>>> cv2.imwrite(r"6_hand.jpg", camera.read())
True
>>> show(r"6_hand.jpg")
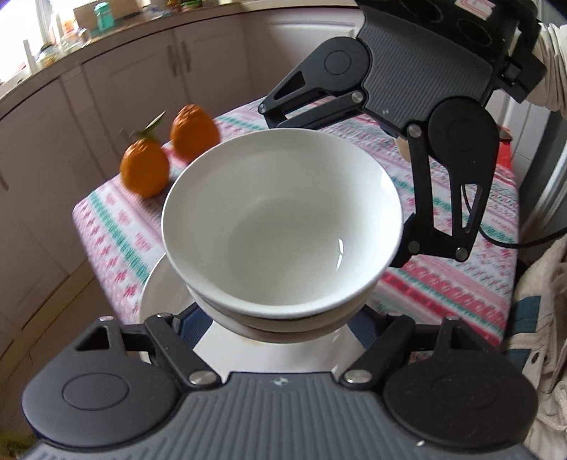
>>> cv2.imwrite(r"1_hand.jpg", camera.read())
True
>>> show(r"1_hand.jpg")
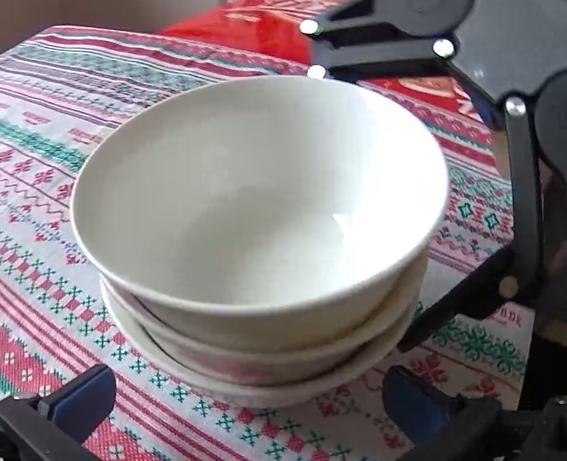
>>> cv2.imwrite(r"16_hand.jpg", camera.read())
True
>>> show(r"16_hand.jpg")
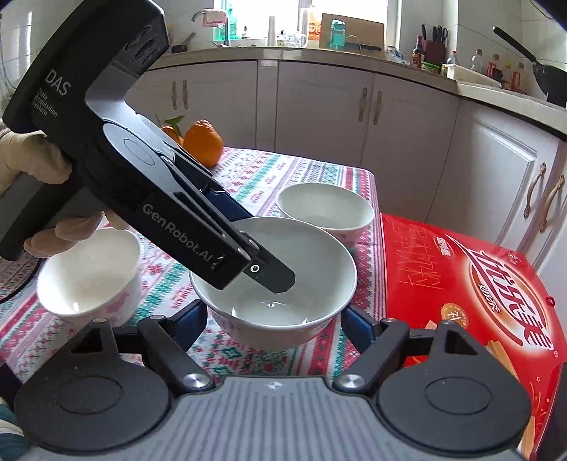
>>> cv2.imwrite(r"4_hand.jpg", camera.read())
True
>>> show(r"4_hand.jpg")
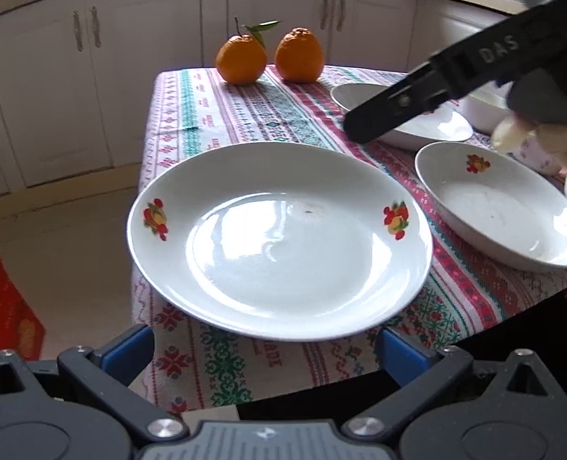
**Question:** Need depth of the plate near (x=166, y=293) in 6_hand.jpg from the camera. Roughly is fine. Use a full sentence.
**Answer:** The plate near (x=166, y=293) in 6_hand.jpg lies at roughly 22 centimetres from the camera.

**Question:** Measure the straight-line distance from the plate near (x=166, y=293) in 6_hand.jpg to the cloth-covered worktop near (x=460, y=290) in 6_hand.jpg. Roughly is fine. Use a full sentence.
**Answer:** Measured in 3D, the distance from the plate near (x=166, y=293) in 6_hand.jpg to the cloth-covered worktop near (x=460, y=290) in 6_hand.jpg is 29 centimetres.

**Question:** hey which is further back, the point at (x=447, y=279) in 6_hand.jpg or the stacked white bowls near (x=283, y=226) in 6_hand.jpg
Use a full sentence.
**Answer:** Between the point at (x=447, y=279) in 6_hand.jpg and the stacked white bowls near (x=283, y=226) in 6_hand.jpg, the object deeper in the scene is the point at (x=447, y=279) in 6_hand.jpg.

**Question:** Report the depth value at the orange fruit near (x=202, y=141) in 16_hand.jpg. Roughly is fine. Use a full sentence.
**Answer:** Seen from the camera, the orange fruit near (x=202, y=141) in 16_hand.jpg lies at a depth of 46 centimetres.

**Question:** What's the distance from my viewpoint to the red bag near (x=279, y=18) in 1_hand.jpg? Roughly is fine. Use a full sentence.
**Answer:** Measured from the camera, the red bag near (x=279, y=18) in 1_hand.jpg is 51 centimetres away.

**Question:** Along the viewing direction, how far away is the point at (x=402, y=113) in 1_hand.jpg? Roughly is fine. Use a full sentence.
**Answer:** From the lens, the point at (x=402, y=113) in 1_hand.jpg is about 14 centimetres away.

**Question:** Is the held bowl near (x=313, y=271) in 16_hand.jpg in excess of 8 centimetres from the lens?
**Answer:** Yes

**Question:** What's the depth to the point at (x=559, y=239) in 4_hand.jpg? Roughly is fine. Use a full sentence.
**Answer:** From the lens, the point at (x=559, y=239) in 4_hand.jpg is about 24 centimetres away.

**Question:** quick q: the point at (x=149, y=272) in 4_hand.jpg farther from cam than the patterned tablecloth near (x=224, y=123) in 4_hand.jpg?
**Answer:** No

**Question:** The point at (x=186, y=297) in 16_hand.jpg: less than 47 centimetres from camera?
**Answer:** Yes

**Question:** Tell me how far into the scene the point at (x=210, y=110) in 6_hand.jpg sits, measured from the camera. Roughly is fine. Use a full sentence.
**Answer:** From the lens, the point at (x=210, y=110) in 6_hand.jpg is about 109 centimetres away.

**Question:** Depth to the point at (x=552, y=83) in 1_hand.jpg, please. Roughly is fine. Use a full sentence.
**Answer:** In camera coordinates, the point at (x=552, y=83) in 1_hand.jpg has a depth of 13 centimetres.

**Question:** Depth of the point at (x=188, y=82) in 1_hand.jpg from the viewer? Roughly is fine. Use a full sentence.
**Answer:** In camera coordinates, the point at (x=188, y=82) in 1_hand.jpg has a depth of 35 centimetres.

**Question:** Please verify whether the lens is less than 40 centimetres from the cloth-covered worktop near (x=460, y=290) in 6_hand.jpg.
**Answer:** Yes

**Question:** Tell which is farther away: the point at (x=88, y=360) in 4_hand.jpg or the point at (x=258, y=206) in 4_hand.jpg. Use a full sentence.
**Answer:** Seen from the camera, of the point at (x=88, y=360) in 4_hand.jpg and the point at (x=258, y=206) in 4_hand.jpg the further one is the point at (x=258, y=206) in 4_hand.jpg.

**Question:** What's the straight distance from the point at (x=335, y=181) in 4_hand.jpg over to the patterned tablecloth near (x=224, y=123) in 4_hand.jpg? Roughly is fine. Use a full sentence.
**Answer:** Between the point at (x=335, y=181) in 4_hand.jpg and the patterned tablecloth near (x=224, y=123) in 4_hand.jpg, the distance is 18 centimetres.

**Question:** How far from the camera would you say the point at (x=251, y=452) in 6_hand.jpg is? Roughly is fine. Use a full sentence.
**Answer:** The point at (x=251, y=452) in 6_hand.jpg is at a depth of 4 centimetres.

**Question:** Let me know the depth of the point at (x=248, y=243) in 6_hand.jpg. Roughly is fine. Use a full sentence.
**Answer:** The range from the camera to the point at (x=248, y=243) in 6_hand.jpg is 15 centimetres.

